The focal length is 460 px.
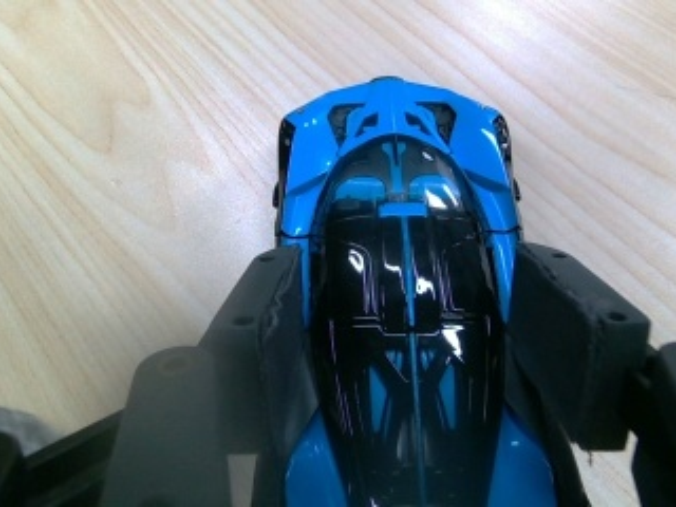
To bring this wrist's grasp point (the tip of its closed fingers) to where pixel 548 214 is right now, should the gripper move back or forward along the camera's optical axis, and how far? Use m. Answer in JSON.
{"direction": "forward", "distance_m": 0.032}

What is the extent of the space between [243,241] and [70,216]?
2.30 inches

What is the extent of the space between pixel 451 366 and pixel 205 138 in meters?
0.122

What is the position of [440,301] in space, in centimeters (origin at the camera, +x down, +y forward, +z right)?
(0.9, 8.6, 1.9)

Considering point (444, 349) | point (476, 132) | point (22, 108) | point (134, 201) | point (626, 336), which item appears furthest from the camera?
point (22, 108)

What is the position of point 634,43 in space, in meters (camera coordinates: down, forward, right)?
(-0.083, 0.173, 0.118)

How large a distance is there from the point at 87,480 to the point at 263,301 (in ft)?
0.105

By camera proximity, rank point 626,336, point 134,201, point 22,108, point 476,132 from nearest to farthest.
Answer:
point 626,336 < point 476,132 < point 134,201 < point 22,108

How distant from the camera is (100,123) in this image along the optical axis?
170 millimetres

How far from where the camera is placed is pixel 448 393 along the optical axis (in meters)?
0.080

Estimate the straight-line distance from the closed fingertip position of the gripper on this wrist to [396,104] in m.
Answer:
0.052

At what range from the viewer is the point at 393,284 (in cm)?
8.7

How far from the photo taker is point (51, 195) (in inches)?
6.21

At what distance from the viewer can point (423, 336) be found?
0.083m

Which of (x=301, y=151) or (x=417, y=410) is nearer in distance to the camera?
(x=417, y=410)

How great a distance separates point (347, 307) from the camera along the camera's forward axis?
88mm

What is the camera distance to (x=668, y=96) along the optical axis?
0.529ft

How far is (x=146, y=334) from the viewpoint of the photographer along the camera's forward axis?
0.134 metres

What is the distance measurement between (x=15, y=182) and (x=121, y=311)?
6.5cm

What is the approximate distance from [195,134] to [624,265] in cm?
14.8

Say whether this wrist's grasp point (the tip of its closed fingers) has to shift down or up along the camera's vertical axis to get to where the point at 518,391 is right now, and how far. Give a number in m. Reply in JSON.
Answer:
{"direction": "down", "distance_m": 0.020}

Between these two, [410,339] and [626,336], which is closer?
[626,336]

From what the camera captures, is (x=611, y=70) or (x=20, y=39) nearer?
(x=611, y=70)

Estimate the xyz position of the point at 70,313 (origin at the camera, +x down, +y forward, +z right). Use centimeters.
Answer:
(1.8, 13.9, -7.8)

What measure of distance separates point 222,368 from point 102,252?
0.329 feet

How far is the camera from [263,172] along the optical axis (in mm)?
157

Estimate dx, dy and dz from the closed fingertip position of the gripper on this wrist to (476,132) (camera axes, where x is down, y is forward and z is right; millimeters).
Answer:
(-39, 8, 21)
